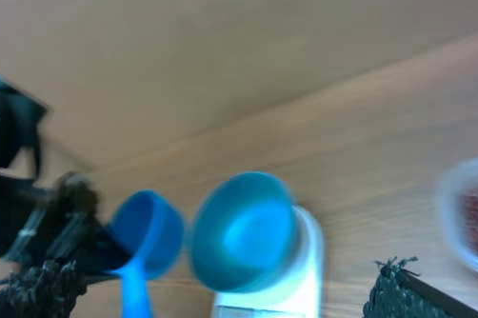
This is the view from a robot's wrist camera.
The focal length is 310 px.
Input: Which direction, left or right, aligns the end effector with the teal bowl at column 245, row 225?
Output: Right
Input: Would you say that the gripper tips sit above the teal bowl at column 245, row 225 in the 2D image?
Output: No
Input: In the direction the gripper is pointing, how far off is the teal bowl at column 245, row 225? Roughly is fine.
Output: 13 inches
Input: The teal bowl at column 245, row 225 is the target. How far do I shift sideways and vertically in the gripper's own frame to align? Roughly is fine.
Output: 1 inch right / 8 inches down
